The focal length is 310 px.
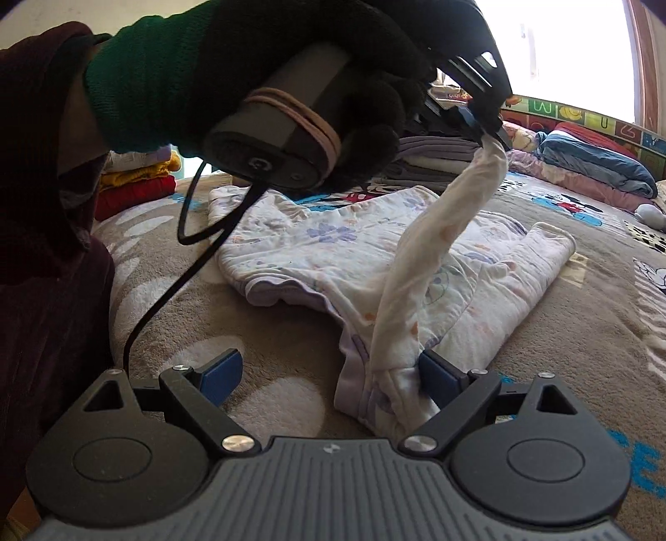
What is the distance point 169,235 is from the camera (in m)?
0.35

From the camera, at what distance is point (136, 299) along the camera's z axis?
231 millimetres

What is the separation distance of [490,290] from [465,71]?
147 mm

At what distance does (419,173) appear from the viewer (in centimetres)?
58.3

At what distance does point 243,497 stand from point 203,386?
0.203 ft

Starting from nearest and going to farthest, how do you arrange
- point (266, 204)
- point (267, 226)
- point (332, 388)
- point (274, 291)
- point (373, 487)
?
1. point (373, 487)
2. point (332, 388)
3. point (274, 291)
4. point (267, 226)
5. point (266, 204)

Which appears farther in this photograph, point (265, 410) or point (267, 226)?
point (267, 226)

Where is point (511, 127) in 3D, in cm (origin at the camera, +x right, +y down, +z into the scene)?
(83.9, -70.6, 112.0)

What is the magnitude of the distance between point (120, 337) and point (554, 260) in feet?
1.31

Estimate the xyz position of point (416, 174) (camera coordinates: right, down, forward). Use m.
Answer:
(0.177, -0.216, 0.586)

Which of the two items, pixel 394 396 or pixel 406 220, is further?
pixel 406 220

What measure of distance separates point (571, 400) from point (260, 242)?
0.885 ft

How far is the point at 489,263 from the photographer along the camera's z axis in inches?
9.26

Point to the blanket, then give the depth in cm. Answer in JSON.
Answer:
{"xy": [583, 333], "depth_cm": 18.0}

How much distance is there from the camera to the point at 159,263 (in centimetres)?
28.2

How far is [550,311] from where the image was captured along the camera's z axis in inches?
8.26

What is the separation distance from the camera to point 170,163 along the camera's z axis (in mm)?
568

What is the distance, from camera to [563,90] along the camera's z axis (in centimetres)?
110.4
